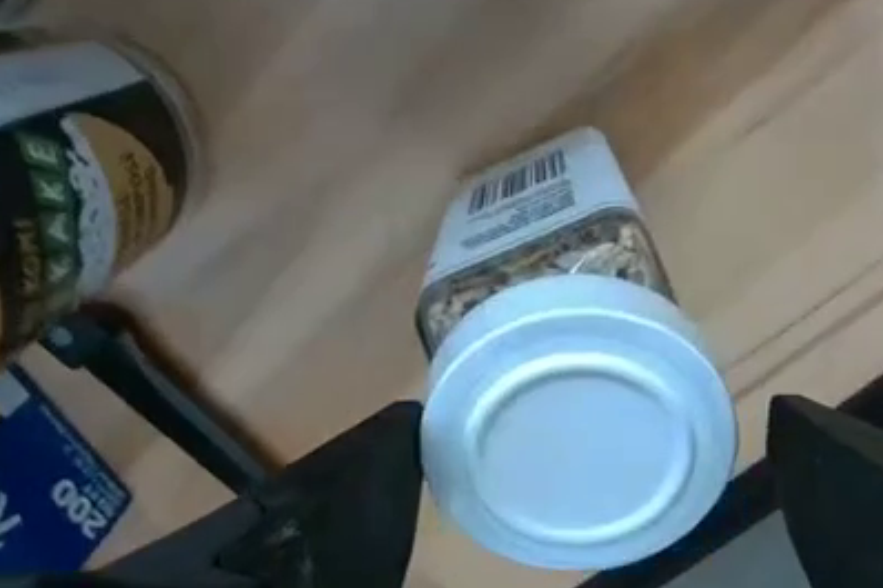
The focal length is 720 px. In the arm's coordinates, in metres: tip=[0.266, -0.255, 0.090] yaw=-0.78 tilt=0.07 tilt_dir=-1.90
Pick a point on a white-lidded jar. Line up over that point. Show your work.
White-lidded jar: pixel (577, 416)
Where the gripper would land: (588, 426)
Offset right in the picture: about -0.003 m
Offset up in the picture: about 0.007 m
Picture right, in the arm's axes = (cos(yaw), sin(yaw)) = (cos(-0.78), sin(-0.78)) = (0.711, -0.703)
Picture up, in the arm's axes = (-sin(yaw), cos(yaw)) = (0.703, 0.711)
Move = offset right * picture right + offset up * picture up = -0.003 * (0.711, -0.703) + 0.007 * (0.703, 0.711) = (0.003, 0.007) m
Goal = tip + move = (0.266, -0.255) + (0.003, 0.007) = (0.269, -0.248) m
Length of the move = sqrt(0.003^2 + 0.007^2) = 0.008 m
Lined up already (within 0.02 m)? 0.008 < 0.02, so yes
